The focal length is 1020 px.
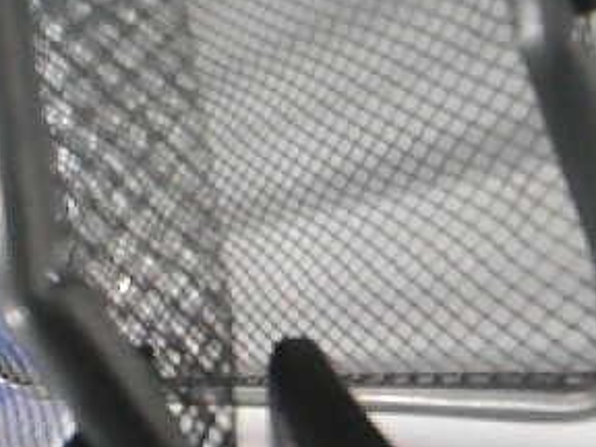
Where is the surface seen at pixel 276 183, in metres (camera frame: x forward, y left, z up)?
(0.250, 0.005, 0.010)

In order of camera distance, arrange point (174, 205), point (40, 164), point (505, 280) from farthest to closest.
point (505, 280), point (174, 205), point (40, 164)

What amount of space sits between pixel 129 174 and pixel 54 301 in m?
0.076

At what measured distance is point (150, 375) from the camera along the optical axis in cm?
7.3

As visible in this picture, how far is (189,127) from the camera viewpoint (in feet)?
0.512

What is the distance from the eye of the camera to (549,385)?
13.5cm

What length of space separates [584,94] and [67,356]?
5.8cm

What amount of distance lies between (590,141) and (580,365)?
0.043 meters

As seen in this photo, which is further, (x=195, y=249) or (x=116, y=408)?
(x=195, y=249)

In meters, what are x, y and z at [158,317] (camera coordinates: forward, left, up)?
(0.144, 0.020, -0.013)

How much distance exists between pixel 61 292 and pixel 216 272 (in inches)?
4.21

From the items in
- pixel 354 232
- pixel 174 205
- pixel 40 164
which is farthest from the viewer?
pixel 354 232

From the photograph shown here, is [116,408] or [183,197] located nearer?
[116,408]

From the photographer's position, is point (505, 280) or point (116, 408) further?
point (505, 280)

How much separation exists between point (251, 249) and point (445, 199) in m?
0.068

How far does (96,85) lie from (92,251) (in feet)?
0.078

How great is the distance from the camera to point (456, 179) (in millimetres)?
208

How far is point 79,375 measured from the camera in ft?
0.221

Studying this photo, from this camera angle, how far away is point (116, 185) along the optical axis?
0.441 feet

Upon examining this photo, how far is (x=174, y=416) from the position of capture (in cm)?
7.4

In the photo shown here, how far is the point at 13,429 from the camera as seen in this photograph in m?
0.211

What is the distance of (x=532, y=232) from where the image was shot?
196 millimetres

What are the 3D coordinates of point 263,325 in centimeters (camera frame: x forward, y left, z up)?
(26.3, 0.9, -2.6)
